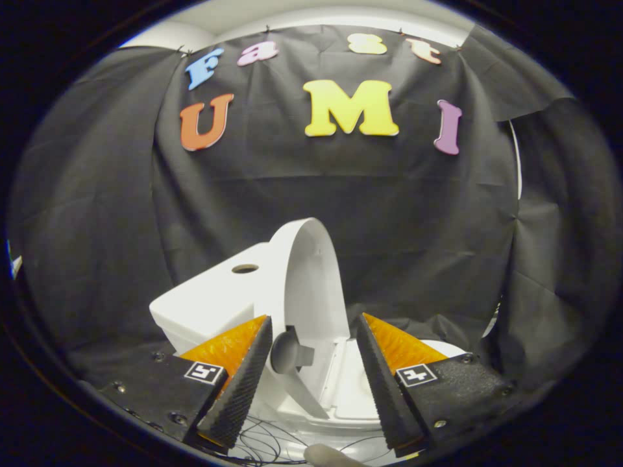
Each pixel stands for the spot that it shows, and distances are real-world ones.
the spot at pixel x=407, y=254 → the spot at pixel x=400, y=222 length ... 16 centimetres.
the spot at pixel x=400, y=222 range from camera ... 75 centimetres.
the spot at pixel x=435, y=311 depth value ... 75 centimetres.
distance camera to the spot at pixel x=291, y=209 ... 78 centimetres.
